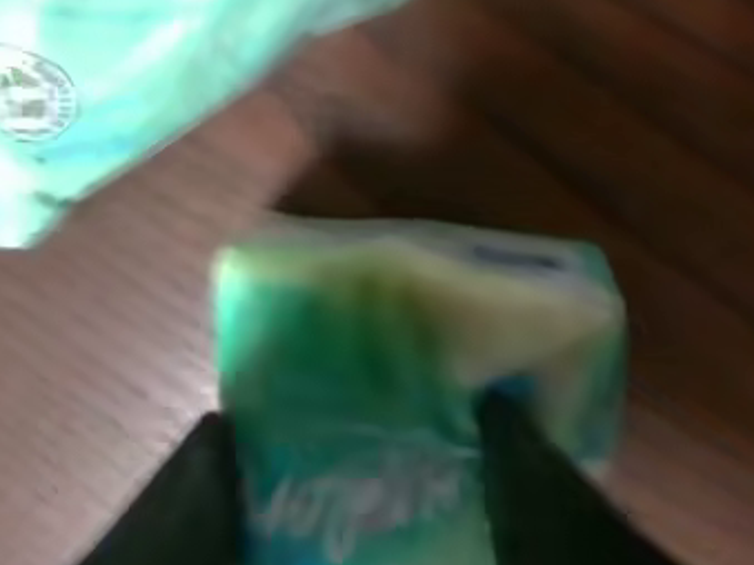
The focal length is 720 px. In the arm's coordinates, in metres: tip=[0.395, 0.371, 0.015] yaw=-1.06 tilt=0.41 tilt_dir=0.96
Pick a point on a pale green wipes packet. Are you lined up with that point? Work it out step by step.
Pale green wipes packet: at (47, 54)
Going straight down, the gripper lands at: (334, 463)
Gap right in the picture: about -0.032 m
Gap up in the picture: about 0.052 m
Picture right, in the arm's axes = (cos(yaw), sin(yaw)) = (cos(-1.06), sin(-1.06)) = (0.489, -0.872)
Picture up, in the arm's axes = (-sin(yaw), cos(yaw)) = (0.872, 0.489)
Move = gap right * picture right + gap up * picture up = -0.032 * (0.489, -0.872) + 0.052 * (0.872, 0.489) = (0.030, 0.053) m
Target = tip + move = (0.395, 0.371) + (0.030, 0.053) = (0.425, 0.424) m
Length of the move = sqrt(0.030^2 + 0.053^2) = 0.061 m
Lined up (within 0.02 m)? 0.061 >= 0.02, so no
